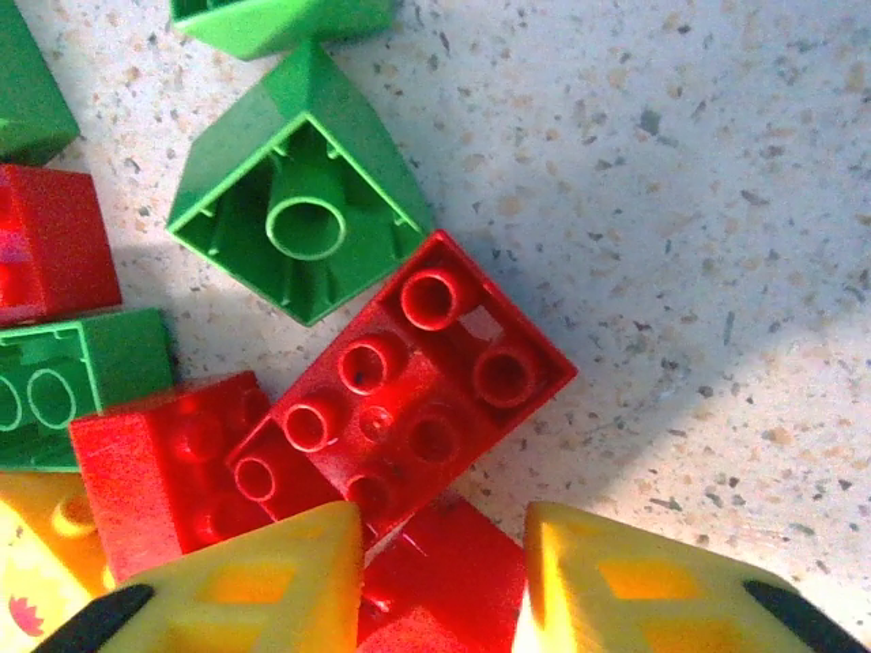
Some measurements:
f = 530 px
If the arm reached for the image centre instead of the red lego at (56, 259), which way would it need to shift to reach the red lego at (56, 259), right or left?
(A) left (B) right
-> A
If the red lego at (56, 259) and the small green plastic brick at (301, 200) traded places in a tray, with the red lego at (56, 259) moving to where the small green plastic brick at (301, 200) is, which way in the image would the red lego at (56, 259) move, right or left?
(A) right (B) left
-> A
If fog creeps into the image from the top edge, which of the green lego at (247, 27) or the red lego at (56, 259) is swallowed first?
(A) the red lego (B) the green lego
-> B
To centre the small green plastic brick at (301, 200) in the photo, should the small green plastic brick at (301, 200) be slid left or right, as seen from the camera?
(A) right (B) left
-> A
